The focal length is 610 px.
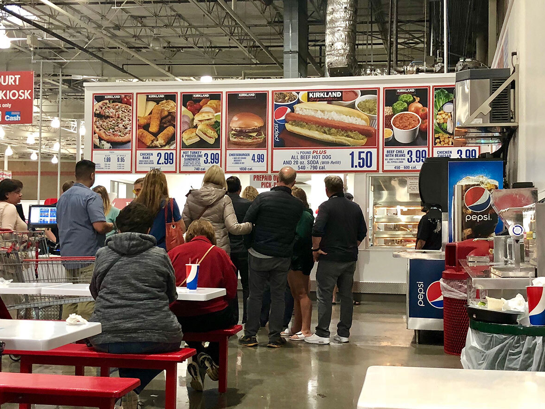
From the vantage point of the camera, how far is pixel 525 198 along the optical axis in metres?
3.32

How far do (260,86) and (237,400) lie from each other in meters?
5.28

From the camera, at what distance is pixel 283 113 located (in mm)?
8360

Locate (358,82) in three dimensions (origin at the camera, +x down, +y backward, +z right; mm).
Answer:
(-1651, -8238, 1163)

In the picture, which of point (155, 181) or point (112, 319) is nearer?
point (112, 319)

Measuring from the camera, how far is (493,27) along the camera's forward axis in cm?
870

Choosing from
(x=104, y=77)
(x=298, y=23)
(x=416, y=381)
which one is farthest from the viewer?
(x=104, y=77)

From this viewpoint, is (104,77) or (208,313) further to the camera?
(104,77)

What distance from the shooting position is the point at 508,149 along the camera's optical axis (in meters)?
6.19

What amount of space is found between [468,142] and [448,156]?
1.79 metres

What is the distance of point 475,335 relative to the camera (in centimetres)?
254

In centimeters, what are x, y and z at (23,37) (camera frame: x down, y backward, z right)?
(-423, -1539, -630)

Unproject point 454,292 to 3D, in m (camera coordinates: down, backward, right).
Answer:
(0.73, -5.04, 1.51)

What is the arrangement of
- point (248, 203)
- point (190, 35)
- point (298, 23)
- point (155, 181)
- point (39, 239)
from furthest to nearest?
point (190, 35), point (298, 23), point (248, 203), point (155, 181), point (39, 239)

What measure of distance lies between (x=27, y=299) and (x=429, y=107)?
579cm

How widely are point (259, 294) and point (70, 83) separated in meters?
14.8

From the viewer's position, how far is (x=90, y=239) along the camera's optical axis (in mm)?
4968

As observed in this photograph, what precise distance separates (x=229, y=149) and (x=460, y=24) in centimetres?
506

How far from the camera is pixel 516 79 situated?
509 centimetres

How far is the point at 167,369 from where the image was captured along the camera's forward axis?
3.33 m

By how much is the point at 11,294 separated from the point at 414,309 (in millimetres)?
3707

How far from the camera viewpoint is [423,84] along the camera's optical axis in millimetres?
8037

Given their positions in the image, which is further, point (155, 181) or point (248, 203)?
point (248, 203)
